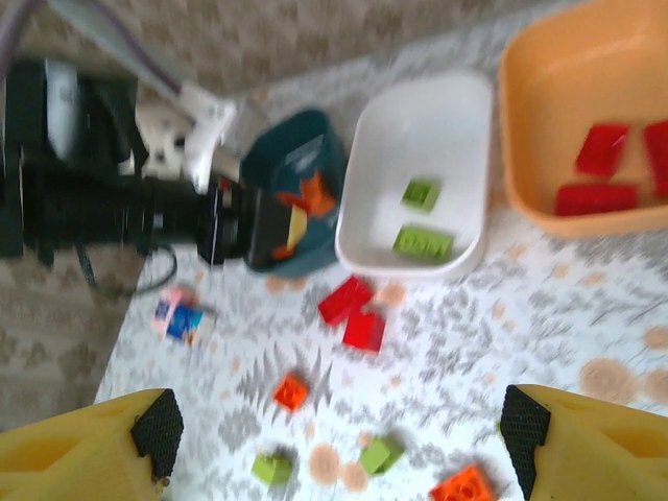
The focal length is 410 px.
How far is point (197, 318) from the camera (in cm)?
60.8
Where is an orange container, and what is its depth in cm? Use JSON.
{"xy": [586, 67], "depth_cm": 44.5}
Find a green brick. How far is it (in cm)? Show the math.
Location: (415, 242)
Edge pixels: (419, 258), (426, 229)
Apparent size = √((426 - 419)² + (258 - 229)²) = 30 px
Physical size ≈ 3.3 cm
Depth = focal length × physical size / apparent size = 410 × 3.3 / 30 = 45.1 cm
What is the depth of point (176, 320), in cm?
63.3
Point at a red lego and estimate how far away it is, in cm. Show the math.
Location: (353, 294)
Edge pixels: (322, 320), (366, 284)
Apparent size = √((366 - 322)² + (320 - 284)²) = 57 px
Physical size ≈ 6.9 cm
Depth = focal length × physical size / apparent size = 410 × 6.9 / 57 = 49.6 cm
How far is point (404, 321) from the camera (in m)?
0.459
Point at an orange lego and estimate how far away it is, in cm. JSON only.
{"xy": [470, 485], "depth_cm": 34.6}
